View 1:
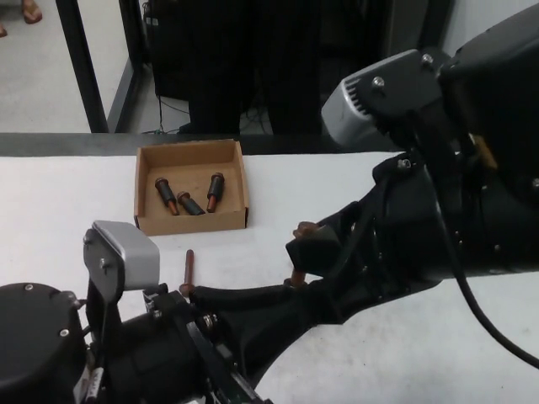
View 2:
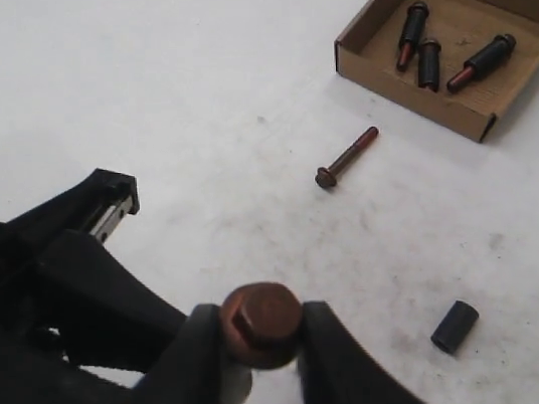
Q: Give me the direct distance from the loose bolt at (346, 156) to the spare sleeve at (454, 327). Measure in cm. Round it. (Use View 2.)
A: 16 cm
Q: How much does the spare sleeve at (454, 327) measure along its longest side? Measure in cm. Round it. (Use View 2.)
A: 4 cm
